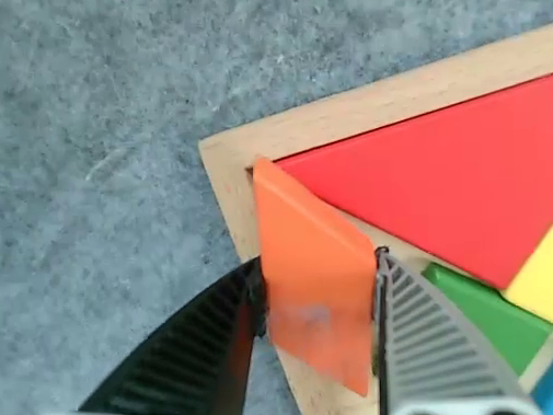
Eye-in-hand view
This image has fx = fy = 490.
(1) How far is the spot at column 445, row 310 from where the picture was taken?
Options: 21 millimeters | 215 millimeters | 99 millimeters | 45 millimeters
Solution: 99 millimeters
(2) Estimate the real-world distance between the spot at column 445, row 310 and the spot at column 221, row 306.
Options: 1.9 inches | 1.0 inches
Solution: 1.9 inches
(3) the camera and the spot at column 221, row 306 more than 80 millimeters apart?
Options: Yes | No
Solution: Yes
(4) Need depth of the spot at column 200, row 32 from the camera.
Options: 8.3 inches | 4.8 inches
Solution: 4.8 inches
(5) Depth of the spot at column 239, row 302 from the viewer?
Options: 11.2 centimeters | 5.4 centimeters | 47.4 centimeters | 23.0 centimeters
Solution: 11.2 centimeters
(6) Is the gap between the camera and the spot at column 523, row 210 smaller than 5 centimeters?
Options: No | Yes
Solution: No
